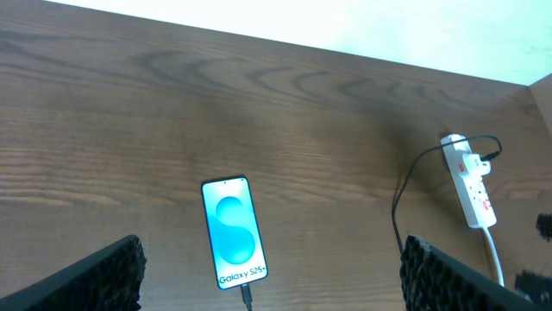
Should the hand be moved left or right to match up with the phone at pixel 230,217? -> left
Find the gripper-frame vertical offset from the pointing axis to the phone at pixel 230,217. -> 20.3 cm down
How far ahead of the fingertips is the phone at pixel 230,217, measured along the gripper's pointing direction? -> 27.5 cm
